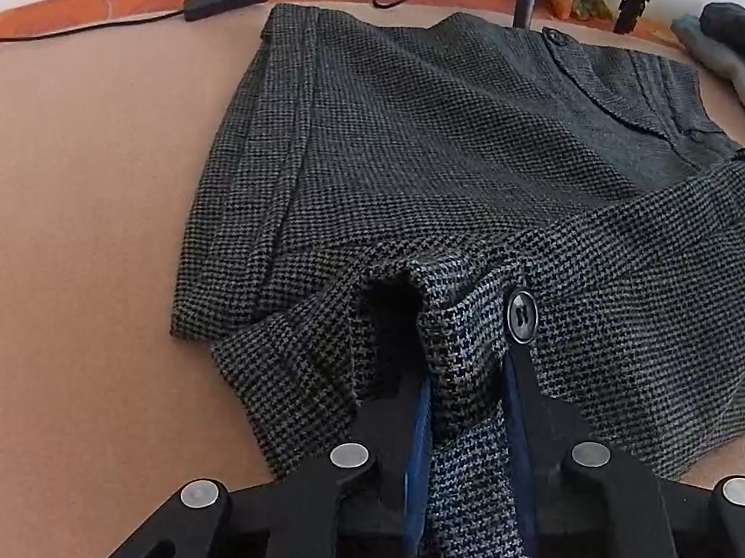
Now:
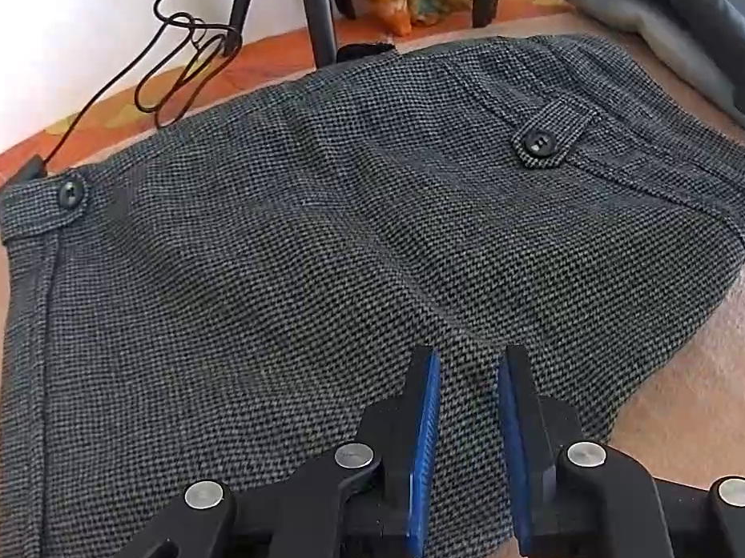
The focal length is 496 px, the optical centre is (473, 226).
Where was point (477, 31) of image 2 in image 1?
[618, 37]
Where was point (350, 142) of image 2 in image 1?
[547, 62]
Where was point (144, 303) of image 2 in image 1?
[386, 99]
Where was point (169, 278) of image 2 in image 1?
[411, 90]
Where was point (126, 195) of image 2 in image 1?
[374, 31]
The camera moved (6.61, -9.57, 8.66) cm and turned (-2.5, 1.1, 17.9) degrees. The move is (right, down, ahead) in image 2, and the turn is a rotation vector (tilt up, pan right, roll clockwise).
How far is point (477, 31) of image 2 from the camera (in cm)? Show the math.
In image 1: (618, 37)
Lens distortion: too large to triangulate
Estimated depth ≈ 37.5 cm
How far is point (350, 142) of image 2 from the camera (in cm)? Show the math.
In image 1: (547, 62)
Lens distortion: too large to triangulate
Estimated depth ≈ 23.5 cm
